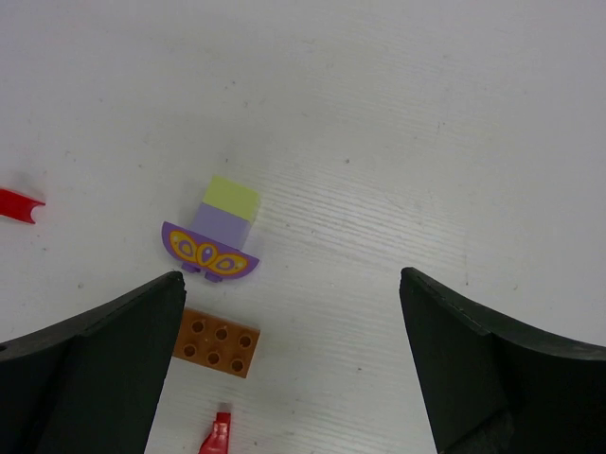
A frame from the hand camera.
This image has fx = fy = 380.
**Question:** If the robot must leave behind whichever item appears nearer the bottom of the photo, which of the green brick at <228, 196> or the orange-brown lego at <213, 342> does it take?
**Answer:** the green brick

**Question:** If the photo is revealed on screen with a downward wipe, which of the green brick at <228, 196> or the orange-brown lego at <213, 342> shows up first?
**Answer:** the green brick

